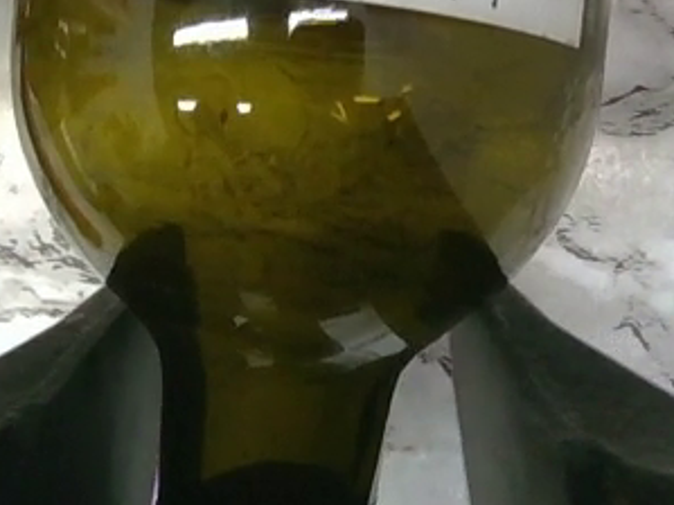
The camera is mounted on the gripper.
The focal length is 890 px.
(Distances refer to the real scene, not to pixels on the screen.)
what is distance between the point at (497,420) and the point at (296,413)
Approx. 25 millimetres.
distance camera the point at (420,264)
Approx. 98 millimetres.
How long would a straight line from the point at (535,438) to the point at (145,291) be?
Approx. 48 millimetres.
